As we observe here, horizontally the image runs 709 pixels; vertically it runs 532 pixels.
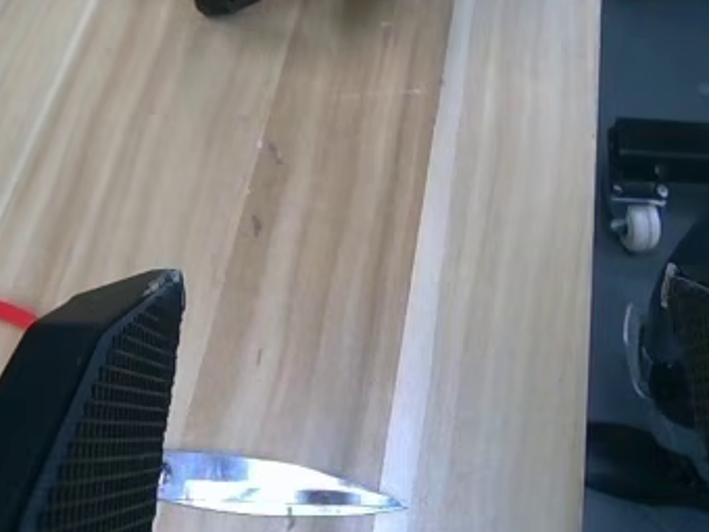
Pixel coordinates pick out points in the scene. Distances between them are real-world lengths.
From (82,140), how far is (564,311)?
0.556 feet

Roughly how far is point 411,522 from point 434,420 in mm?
28

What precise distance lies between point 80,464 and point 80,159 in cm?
22.6

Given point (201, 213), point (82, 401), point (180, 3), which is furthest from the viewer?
point (180, 3)

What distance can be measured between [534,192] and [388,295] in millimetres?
59

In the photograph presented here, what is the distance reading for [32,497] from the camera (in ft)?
0.20

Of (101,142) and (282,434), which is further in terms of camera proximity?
(101,142)

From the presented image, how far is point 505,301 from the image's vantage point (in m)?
0.25

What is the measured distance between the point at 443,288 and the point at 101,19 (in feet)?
0.54

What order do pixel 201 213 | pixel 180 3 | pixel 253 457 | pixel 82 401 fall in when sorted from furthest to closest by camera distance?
pixel 180 3, pixel 201 213, pixel 253 457, pixel 82 401

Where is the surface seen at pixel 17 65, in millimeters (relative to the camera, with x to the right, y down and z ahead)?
(-123, -73, 296)

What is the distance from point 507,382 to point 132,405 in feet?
0.56

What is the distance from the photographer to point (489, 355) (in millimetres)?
243

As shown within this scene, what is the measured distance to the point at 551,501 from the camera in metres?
0.23

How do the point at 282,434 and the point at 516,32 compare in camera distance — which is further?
the point at 516,32

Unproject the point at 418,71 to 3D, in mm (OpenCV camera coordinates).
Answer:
(22, -68, 287)

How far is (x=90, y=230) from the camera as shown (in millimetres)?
266

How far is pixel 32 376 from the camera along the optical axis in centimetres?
7.3

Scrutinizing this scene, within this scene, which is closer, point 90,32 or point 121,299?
point 121,299

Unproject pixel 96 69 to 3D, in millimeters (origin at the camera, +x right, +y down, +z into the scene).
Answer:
(-93, -71, 293)

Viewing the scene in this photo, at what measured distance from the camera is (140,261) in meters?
0.26

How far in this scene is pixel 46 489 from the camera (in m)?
0.06

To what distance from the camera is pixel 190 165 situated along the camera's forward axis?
0.28 meters
